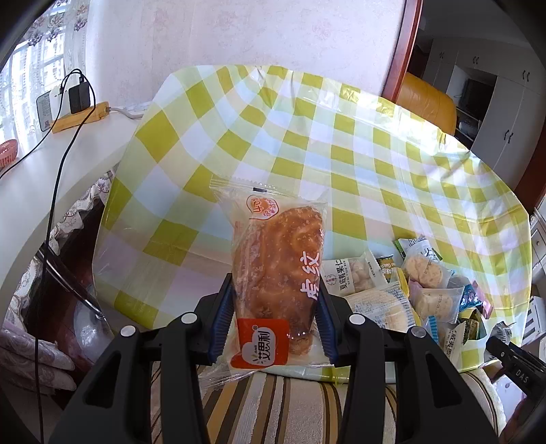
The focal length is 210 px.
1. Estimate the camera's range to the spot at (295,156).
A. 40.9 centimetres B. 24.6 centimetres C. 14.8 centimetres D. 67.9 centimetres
A.
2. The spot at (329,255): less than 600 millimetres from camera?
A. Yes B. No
A.
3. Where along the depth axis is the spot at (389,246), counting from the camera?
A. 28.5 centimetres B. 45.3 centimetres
A.
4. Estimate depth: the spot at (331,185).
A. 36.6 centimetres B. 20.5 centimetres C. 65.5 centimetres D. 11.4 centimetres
A.
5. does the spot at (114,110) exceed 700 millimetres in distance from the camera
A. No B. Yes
A.
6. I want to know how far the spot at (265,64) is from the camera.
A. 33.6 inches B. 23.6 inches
B.
